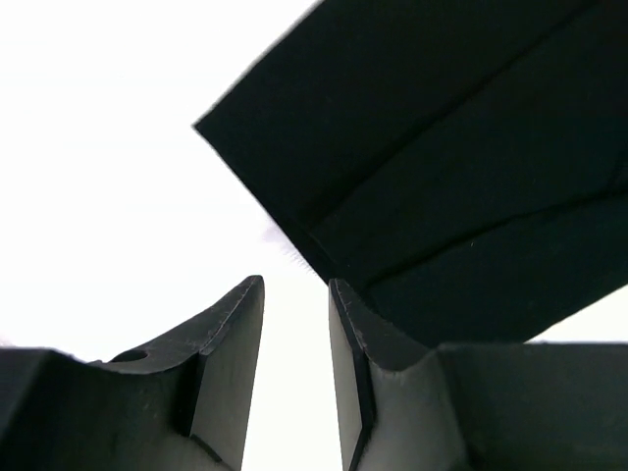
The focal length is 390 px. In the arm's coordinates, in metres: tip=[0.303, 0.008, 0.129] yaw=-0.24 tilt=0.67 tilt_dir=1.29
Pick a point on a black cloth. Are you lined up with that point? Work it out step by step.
Black cloth: at (433, 146)
Where the gripper would land if it went straight down: (298, 231)
Error right in the picture ≈ 0.086 m
Error up in the picture ≈ 0.055 m
Picture right, in the arm's axes = (cos(yaw), sin(yaw)) = (cos(-0.24), sin(-0.24)) = (0.971, -0.238)
Picture up, in the arm's axes = (-sin(yaw), cos(yaw)) = (0.238, 0.971)
Move = error right × picture right + error up × picture up = 0.086 × (0.971, -0.238) + 0.055 × (0.238, 0.971) = (0.097, 0.033) m
New position = tip + move = (0.303, 0.008) + (0.097, 0.033) = (0.400, 0.041) m
Distance to move = √(0.097² + 0.033²) = 0.102 m
Lined up (within 0.02 m)? 0.102 ≥ 0.02, so no
